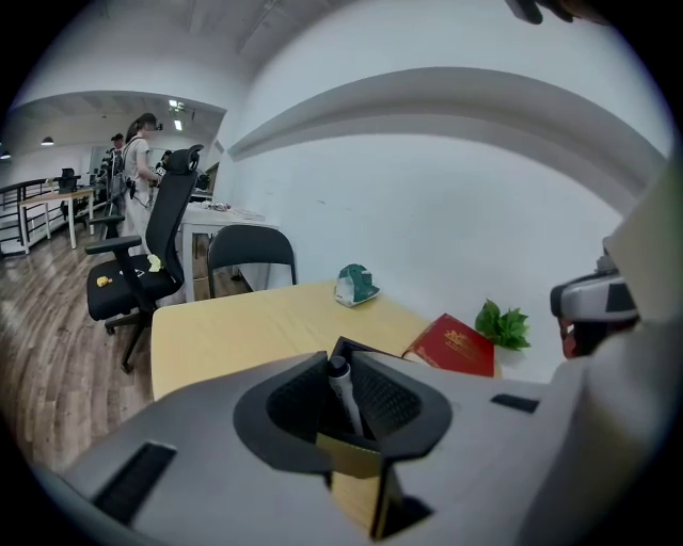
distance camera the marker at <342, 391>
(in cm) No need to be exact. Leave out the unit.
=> 10
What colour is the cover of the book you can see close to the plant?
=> Dark red
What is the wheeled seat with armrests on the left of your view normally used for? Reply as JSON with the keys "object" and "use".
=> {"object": "office chair", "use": "sitting at a desk while working"}
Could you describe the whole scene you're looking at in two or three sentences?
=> My gripper is over a light wooden table in a large white-walled room, with a slim pale object between its jaws. A book, a leafy plant and a crumpled-looking packet are near the wall. Further back there are chairs, more tables and people standing on a wood-look floor.
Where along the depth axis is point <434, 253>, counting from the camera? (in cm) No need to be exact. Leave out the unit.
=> 46
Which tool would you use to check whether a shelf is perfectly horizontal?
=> A spirit level
